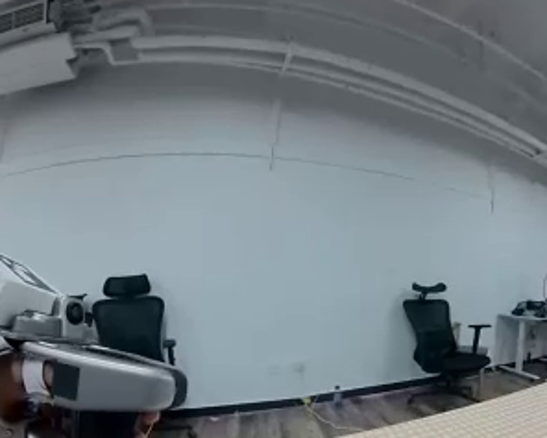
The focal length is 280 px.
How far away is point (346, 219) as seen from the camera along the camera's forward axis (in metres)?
2.443

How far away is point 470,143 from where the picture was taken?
110.99 inches

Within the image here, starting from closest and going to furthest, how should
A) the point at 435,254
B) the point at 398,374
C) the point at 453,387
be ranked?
the point at 453,387
the point at 398,374
the point at 435,254

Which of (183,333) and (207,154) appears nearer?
(183,333)

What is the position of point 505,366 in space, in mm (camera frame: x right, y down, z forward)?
(2634, 1575, 2138)

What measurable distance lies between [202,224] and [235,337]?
3.009 ft

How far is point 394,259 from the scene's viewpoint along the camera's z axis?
2.385 meters

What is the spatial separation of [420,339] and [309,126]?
2120 mm

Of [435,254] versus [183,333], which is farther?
[435,254]

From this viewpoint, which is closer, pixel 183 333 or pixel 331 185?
pixel 183 333

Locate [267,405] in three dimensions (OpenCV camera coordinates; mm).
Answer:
(-148, 1492, 2018)

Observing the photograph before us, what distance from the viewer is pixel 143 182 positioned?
241.1 cm

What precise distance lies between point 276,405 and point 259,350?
0.503 m

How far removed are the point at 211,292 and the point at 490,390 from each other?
270.8 cm

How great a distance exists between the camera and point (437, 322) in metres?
2.099

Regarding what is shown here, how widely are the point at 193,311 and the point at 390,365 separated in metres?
1.797

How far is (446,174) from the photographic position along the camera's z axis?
104.97 inches

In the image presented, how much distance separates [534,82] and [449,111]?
1.466 meters

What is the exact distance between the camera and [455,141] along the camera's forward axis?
9.175ft

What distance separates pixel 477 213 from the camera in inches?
102.17

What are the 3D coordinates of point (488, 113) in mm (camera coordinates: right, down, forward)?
(1879, -1172, 2227)

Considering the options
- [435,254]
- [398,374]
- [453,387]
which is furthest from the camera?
[435,254]

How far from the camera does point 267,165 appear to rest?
2.508 m
